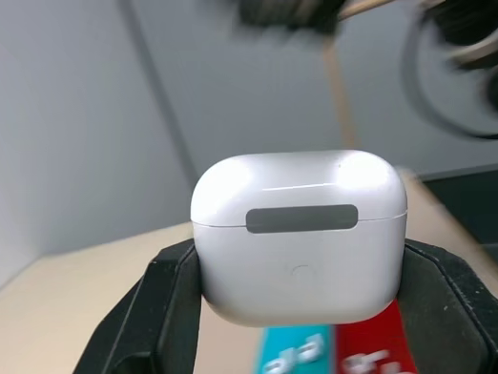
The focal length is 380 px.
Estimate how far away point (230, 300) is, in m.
0.093
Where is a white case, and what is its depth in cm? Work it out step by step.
Position in the image: (299, 231)
Edges: (195, 242), (404, 234)
Size in pixels = sqrt((404 - 195)**2 + (242 - 234)**2) = 209 px
Actual size ~ 4.9 cm
Distance from the camera = focal length * actual size / size in pixels = 380 * 4.9 / 209 = 8.9 cm
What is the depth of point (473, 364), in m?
0.061
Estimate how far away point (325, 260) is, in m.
0.088
